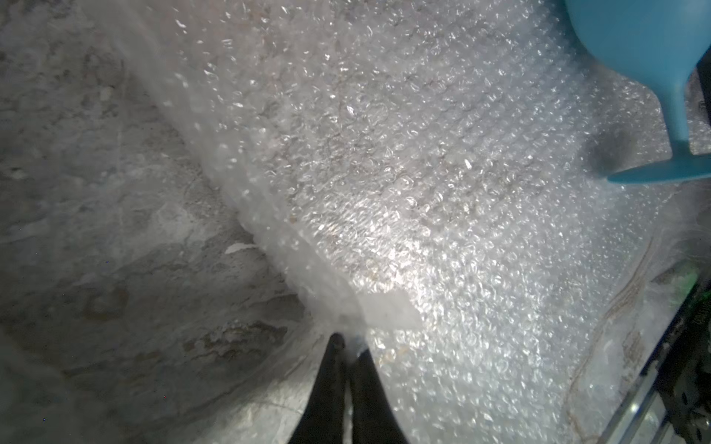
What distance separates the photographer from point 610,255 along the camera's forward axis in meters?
0.20

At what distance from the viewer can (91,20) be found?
9.9 cm

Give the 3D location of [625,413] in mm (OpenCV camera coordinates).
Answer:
(211, 145, 191)

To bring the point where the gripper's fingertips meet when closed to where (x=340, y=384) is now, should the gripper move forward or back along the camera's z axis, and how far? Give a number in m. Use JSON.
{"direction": "back", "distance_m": 0.023}

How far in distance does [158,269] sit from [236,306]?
0.03 meters

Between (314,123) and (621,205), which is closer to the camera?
(314,123)

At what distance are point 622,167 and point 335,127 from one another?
0.25m

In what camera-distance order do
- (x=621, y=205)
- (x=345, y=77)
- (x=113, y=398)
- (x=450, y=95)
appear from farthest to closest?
(x=621, y=205) > (x=450, y=95) > (x=345, y=77) > (x=113, y=398)

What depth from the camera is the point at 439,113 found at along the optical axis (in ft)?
0.49

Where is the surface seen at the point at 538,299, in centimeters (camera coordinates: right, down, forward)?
(12.5, 5.5, 16.5)

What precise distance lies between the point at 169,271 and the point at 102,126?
6.0cm

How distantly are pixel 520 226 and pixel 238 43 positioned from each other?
0.19m

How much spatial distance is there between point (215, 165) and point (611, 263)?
28.6cm

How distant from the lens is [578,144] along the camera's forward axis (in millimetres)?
191

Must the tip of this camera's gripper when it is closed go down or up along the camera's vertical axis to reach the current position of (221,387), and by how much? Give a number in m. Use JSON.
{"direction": "down", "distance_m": 0.020}

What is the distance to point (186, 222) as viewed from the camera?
10.6cm

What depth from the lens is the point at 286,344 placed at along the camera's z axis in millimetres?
116

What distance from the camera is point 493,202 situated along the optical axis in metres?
0.16

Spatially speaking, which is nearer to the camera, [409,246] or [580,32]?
[409,246]

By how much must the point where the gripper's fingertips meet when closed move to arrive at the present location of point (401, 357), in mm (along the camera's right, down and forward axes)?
(27, 22, 37)

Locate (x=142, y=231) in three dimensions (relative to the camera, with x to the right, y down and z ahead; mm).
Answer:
(-85, 7, 101)

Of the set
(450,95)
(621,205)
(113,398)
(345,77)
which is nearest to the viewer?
(113,398)

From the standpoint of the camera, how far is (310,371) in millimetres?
119

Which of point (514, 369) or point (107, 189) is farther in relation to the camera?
point (514, 369)

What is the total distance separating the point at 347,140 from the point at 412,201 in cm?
4.7

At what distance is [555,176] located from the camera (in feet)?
0.58

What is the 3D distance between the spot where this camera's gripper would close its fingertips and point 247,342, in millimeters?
49
